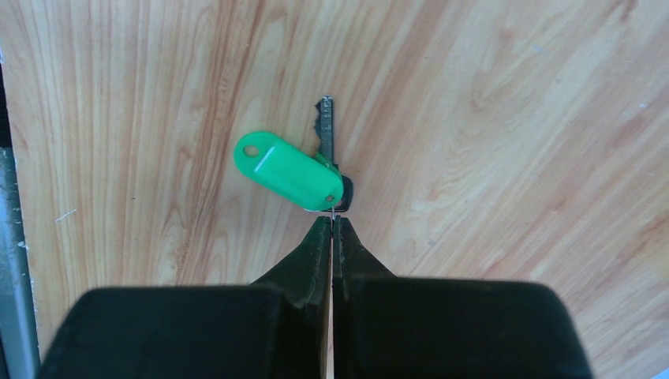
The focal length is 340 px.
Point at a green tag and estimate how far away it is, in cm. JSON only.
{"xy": [300, 177], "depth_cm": 13.7}
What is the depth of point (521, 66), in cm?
14.0
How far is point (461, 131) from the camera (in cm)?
15.2
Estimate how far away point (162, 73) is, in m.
0.11
